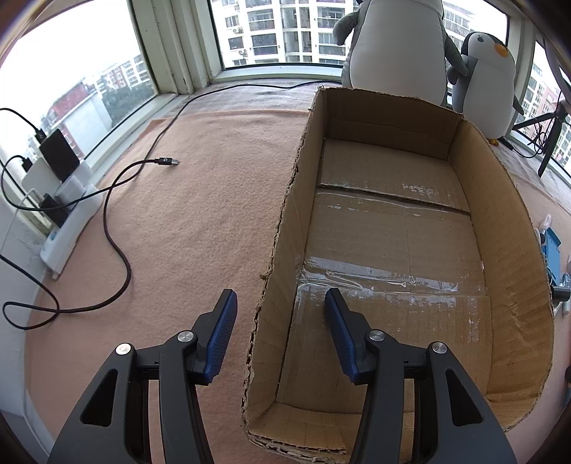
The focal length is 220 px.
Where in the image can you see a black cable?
(107, 228)

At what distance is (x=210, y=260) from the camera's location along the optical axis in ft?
0.516

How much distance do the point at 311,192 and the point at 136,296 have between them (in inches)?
6.38

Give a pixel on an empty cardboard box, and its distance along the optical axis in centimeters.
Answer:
[281,228], 9.4 centimeters

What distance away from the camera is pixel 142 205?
200 mm

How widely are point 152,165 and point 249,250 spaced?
193 millimetres

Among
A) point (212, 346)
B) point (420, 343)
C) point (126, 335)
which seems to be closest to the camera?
point (212, 346)

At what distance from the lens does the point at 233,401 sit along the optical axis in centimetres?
10.4

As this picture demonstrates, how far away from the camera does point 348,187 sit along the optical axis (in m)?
0.176

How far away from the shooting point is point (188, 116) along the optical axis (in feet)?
0.998

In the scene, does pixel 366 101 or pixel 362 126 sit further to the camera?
pixel 362 126

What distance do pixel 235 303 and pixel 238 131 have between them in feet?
0.714

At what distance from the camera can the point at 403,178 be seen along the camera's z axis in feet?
0.586

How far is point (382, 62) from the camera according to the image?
0.683 ft

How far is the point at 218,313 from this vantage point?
0.309 ft

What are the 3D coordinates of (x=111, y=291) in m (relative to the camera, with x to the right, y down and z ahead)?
(-0.150, 0.047, 0.147)

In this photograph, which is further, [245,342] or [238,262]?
[238,262]

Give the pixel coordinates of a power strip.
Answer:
(64, 221)

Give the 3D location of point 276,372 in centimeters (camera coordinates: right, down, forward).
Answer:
(-0.3, 6.8, 9.7)

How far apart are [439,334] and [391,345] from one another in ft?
0.252
